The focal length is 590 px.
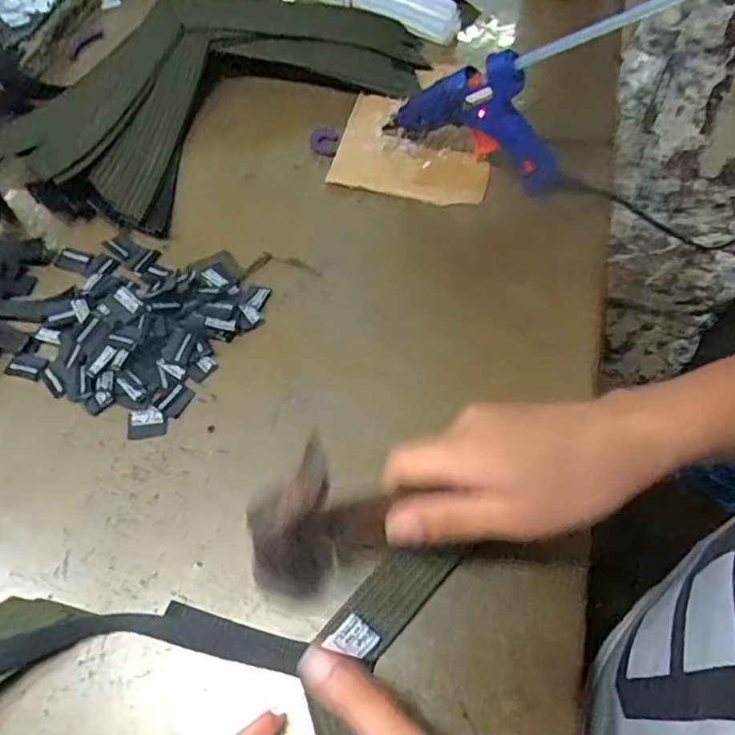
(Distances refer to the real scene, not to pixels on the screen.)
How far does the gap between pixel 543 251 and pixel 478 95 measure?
12.5cm

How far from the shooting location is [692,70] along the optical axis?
49.6cm

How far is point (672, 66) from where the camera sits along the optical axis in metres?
0.520

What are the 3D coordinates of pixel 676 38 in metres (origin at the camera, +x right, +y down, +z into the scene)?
(0.255, -0.271, 0.499)

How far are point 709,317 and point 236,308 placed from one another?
0.595 metres

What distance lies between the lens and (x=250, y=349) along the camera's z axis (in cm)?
41.3

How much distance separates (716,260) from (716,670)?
0.506m

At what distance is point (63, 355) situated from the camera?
0.404 metres

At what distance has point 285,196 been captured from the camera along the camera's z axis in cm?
47.7

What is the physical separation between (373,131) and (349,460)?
0.991 feet

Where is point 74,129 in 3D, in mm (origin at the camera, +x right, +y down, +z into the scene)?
(-238, -193, 482)

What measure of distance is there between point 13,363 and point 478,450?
33.0 centimetres

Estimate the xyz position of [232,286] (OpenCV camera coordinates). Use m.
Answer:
(-0.100, -0.060, 0.437)

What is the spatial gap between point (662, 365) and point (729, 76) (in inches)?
16.20

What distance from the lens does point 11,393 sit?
395 millimetres

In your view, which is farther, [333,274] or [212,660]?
[333,274]

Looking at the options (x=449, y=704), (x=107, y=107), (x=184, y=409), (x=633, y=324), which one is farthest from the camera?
(x=633, y=324)

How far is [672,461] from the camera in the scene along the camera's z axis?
0.882 feet

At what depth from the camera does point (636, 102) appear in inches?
22.61

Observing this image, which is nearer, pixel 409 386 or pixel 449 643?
pixel 449 643

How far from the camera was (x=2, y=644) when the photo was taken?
29.6cm

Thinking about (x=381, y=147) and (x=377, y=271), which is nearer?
(x=377, y=271)

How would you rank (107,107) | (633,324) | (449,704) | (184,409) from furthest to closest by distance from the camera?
(633,324) → (107,107) → (184,409) → (449,704)
